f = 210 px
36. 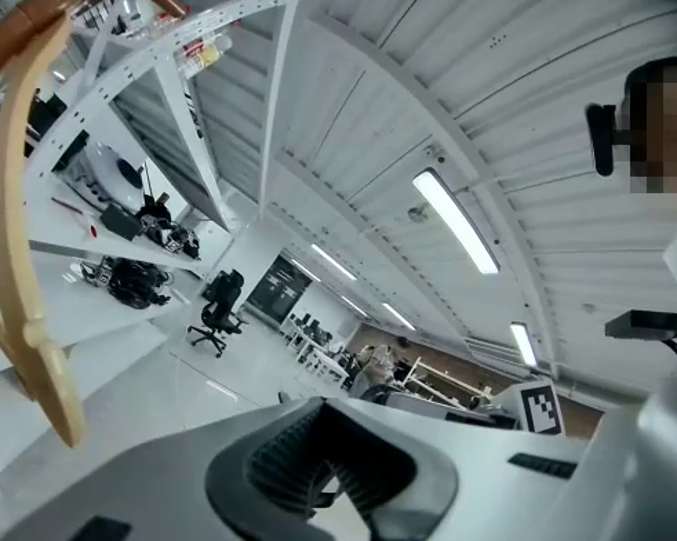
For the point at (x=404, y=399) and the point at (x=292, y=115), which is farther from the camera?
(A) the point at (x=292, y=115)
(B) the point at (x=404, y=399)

(A)

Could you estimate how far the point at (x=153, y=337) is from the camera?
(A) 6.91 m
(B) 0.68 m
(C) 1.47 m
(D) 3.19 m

(C)

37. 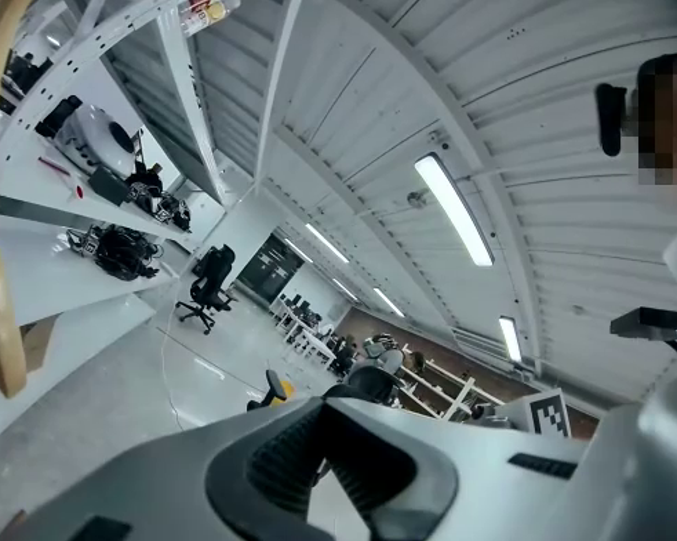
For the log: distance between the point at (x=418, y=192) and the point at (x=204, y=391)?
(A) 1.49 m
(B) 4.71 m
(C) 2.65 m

(C)

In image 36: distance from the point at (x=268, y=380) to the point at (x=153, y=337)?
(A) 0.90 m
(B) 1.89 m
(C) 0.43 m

(B)

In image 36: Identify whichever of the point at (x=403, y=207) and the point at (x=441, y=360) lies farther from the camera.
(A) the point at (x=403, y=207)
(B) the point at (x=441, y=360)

(B)

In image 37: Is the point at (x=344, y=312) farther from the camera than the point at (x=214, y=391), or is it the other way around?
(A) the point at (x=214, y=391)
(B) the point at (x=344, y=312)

(B)

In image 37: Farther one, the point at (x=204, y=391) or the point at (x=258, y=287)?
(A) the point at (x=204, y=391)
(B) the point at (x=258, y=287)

(B)

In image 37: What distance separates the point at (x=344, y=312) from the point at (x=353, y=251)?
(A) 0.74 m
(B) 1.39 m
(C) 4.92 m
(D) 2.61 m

(B)

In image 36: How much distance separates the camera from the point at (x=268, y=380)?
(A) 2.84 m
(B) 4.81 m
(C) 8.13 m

(A)

